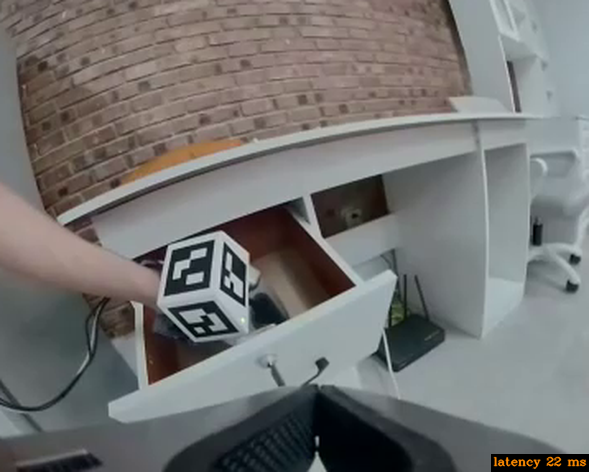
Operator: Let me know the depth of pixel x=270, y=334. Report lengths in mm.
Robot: 197 mm
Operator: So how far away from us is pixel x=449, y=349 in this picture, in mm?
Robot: 716 mm
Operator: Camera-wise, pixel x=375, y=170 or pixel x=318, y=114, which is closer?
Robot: pixel x=375, y=170
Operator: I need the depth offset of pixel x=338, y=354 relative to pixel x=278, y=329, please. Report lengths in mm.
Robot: 57 mm
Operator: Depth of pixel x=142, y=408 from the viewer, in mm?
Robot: 163 mm
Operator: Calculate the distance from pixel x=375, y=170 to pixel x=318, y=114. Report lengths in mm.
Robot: 628 mm
